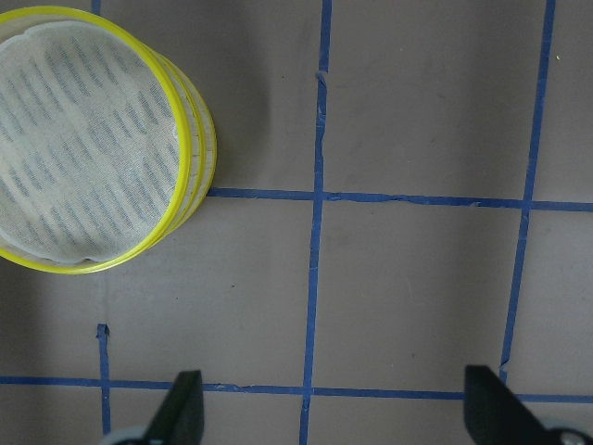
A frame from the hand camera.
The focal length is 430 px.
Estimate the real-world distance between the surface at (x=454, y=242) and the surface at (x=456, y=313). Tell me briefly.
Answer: As the crow flies, the surface at (x=454, y=242) to the surface at (x=456, y=313) is 8.6cm.
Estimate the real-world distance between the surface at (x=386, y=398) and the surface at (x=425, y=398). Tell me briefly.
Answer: As the crow flies, the surface at (x=386, y=398) to the surface at (x=425, y=398) is 4.7cm.
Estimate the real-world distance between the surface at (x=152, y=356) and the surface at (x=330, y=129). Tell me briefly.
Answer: As the crow flies, the surface at (x=152, y=356) to the surface at (x=330, y=129) is 33.9cm.
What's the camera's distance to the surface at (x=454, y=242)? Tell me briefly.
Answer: In this image, the depth of the surface at (x=454, y=242) is roughly 49.3cm.
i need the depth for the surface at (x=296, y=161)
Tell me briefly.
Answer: The surface at (x=296, y=161) appears at a camera distance of 47.7cm.
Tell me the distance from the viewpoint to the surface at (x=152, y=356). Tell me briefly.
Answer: From the viewpoint of this photo, the surface at (x=152, y=356) is 51.6cm away.
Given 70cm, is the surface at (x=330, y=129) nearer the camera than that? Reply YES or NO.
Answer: YES
